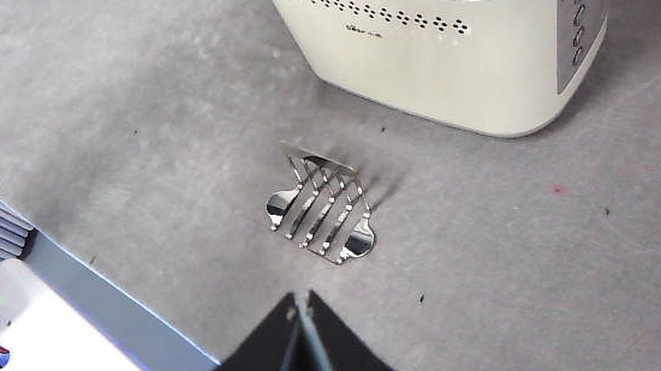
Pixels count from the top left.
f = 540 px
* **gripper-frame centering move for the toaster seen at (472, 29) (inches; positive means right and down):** (4.1, -2.0)
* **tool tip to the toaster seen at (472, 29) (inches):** 10.8
